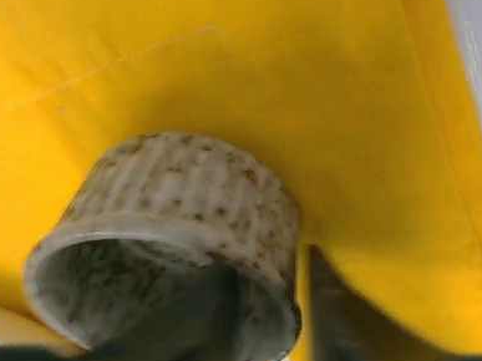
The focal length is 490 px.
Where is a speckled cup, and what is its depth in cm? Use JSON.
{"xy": [187, 194], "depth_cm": 11.3}
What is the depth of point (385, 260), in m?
0.142
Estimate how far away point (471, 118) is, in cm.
10.9
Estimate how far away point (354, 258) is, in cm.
14.6
